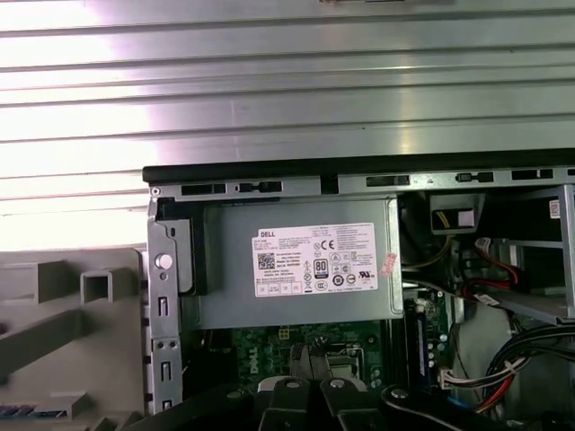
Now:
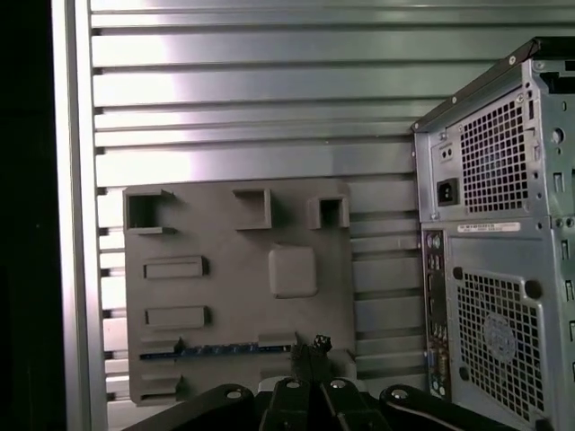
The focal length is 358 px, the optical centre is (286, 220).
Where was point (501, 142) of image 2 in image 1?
hidden
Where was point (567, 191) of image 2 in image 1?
[171, 314]
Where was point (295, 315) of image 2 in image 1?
[86, 378]
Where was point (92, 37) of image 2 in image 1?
out of view
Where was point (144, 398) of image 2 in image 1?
out of view
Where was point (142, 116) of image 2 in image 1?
out of view
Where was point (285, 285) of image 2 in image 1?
out of view
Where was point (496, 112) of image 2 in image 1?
hidden
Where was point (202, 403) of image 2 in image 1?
on the gripper
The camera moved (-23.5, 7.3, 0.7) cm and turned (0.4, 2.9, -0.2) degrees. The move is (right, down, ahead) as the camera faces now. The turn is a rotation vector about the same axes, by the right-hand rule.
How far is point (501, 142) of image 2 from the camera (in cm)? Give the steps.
Same point in image 1: hidden, so can't triangulate
Depth ≈ 25.0 cm
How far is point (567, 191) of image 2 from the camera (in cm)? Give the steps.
Same point in image 1: (171, 314)
Lens distortion: small
Corrected for the turn = (171, 314) rotated by (-0.4, -2.9, 0.2) degrees = (150, 318)
Disparity in x = 150 − 567 = -417 px
Pixels from centre = 150 − 286 = -136 px
Depth = (focal length × move right − pixels from centre × move ahead) / disparity = (358 × (-23.5) − (-136) × 0.7) / (-417) = (-8413 − (-95.2)) / (-417) = -8317.8 / (-417) = 19.9 cm
